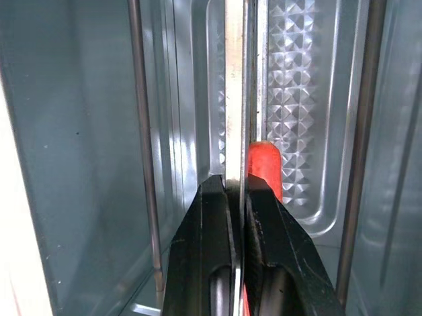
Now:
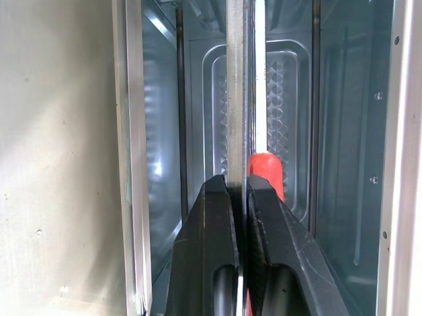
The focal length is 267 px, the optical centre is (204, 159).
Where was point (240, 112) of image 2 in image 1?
moved
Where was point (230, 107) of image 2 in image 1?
moved
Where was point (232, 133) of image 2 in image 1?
moved
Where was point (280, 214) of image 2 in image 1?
on the gripper
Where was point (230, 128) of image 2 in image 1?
moved
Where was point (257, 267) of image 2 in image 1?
on the gripper
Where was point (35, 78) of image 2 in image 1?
out of view
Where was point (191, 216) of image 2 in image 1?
on the gripper
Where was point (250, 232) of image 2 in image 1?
on the gripper
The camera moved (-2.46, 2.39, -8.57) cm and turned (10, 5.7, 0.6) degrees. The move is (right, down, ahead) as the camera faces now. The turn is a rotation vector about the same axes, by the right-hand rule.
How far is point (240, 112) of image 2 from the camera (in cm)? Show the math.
Same point in image 1: it moved, so can't triangulate
Depth ≈ 7.3 cm
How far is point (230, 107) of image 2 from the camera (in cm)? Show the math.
Same point in image 1: it moved, so can't triangulate
Depth ≈ 7.5 cm
